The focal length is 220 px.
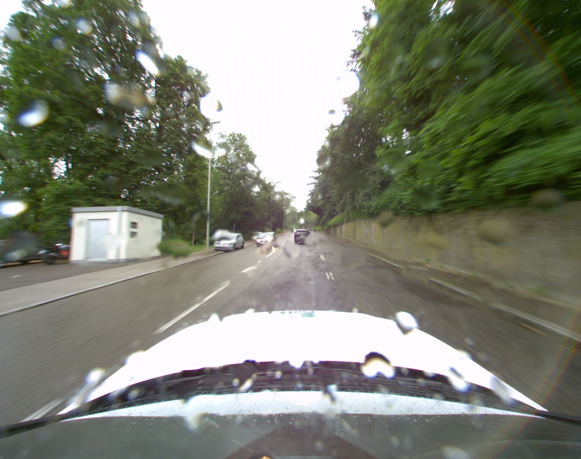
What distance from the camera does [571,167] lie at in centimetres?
400

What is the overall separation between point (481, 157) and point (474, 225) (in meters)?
1.86

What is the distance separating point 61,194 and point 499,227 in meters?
23.7

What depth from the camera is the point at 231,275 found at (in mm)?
7387

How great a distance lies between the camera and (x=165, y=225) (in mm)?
18265

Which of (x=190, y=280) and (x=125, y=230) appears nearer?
(x=190, y=280)

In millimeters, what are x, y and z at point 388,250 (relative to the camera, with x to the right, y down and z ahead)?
(5722, 1366, 13222)

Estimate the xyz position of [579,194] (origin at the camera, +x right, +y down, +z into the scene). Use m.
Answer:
(5.01, -0.58, 3.82)

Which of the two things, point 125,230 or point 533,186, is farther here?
point 125,230

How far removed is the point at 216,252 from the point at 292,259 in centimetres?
795

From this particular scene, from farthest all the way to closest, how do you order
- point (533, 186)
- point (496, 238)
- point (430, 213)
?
point (430, 213), point (496, 238), point (533, 186)

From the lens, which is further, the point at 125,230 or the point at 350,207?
the point at 350,207

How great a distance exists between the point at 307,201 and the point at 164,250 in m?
44.3

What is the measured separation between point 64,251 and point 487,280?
65.6ft

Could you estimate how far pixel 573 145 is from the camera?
11.4 feet

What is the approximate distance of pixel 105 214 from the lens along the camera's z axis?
39.6 ft

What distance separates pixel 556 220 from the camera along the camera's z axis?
4186 millimetres

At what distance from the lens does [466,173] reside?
18.7 feet

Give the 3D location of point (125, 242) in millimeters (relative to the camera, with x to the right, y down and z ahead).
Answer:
(-9222, 780, 11889)

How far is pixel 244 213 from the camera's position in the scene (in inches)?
1155

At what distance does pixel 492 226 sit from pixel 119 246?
1596 centimetres

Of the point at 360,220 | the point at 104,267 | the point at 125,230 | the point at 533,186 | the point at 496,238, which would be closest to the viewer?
the point at 533,186

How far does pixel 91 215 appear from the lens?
1205 cm
